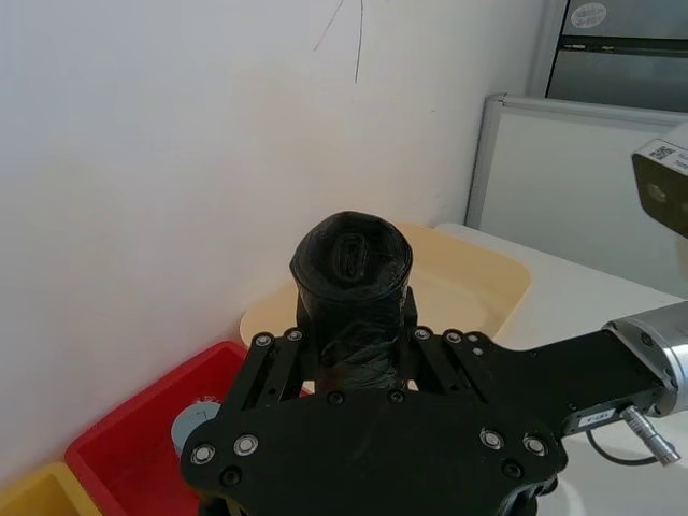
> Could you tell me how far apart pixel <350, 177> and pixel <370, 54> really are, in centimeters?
15.6 cm.
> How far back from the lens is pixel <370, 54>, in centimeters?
52.6 cm.
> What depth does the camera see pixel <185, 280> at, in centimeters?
41.9 cm.
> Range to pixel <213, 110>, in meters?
0.381 m.
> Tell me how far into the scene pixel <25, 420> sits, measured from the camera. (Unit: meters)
0.342 m.
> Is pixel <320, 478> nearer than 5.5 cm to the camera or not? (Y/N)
N.
